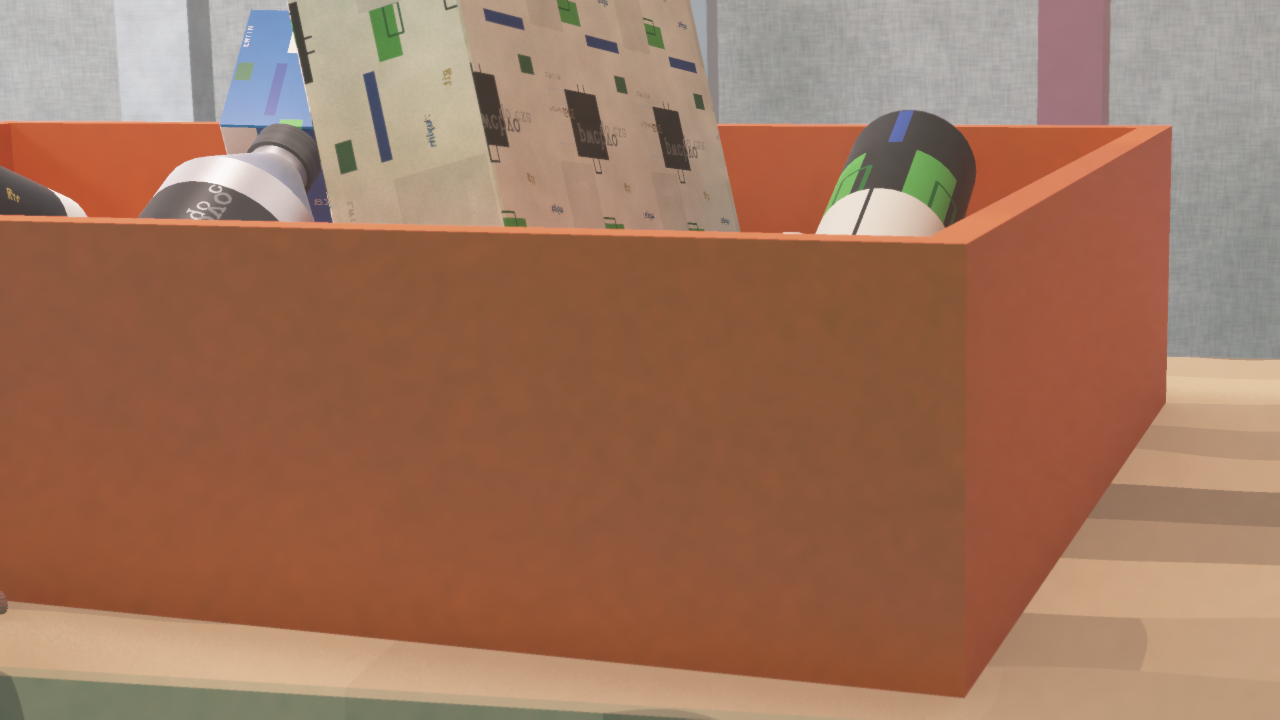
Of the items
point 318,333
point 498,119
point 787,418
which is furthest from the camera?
point 498,119

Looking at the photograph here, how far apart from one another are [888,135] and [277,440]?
332 millimetres

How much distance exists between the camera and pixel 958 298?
0.538 m

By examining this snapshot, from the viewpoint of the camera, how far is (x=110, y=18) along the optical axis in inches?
164.34

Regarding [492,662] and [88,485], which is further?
[88,485]

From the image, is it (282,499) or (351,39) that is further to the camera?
(351,39)

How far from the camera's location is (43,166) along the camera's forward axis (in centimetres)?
109.7

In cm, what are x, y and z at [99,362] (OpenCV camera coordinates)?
(-16.2, 0.1, 63.6)

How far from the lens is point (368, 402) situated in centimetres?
60.5

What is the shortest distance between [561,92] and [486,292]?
146 mm

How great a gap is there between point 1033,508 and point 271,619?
0.755ft

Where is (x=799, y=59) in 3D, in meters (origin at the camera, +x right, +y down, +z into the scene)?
(0.300, -0.565, 3.987)

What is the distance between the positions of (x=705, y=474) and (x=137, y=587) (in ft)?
0.623

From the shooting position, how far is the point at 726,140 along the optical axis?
0.961 m

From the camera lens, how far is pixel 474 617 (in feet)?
1.986

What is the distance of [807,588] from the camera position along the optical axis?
1.860ft

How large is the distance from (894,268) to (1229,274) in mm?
3553

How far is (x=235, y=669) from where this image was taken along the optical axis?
23.37 inches

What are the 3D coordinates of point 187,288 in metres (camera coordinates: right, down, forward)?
(-0.132, -0.021, 0.621)

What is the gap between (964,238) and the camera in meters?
0.545

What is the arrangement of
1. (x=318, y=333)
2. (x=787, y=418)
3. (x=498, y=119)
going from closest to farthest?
1. (x=787, y=418)
2. (x=318, y=333)
3. (x=498, y=119)

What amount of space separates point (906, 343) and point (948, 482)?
38 millimetres
